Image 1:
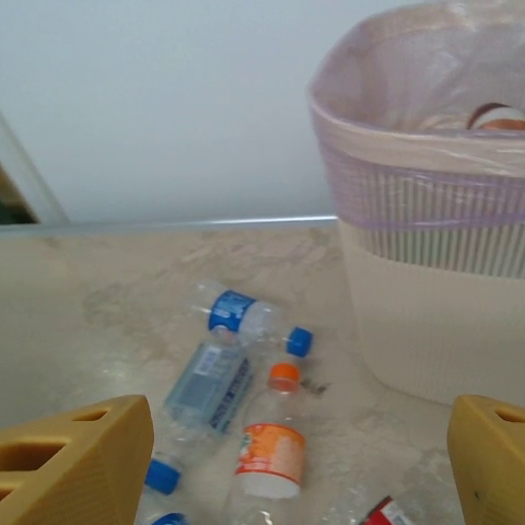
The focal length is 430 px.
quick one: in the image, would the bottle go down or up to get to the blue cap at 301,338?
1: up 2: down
1
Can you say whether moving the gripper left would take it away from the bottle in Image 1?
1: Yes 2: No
2
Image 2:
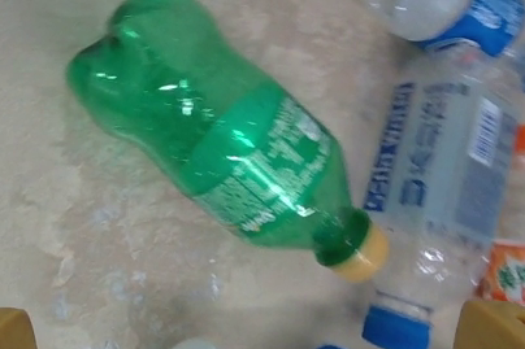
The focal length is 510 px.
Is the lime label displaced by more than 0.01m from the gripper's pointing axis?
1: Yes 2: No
1
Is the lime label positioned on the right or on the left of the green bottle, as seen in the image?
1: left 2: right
2
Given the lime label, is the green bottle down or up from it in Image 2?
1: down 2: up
2
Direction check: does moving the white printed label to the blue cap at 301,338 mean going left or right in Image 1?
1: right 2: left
1
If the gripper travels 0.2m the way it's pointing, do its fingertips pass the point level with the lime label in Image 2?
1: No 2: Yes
2
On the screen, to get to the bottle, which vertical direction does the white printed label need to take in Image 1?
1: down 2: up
1
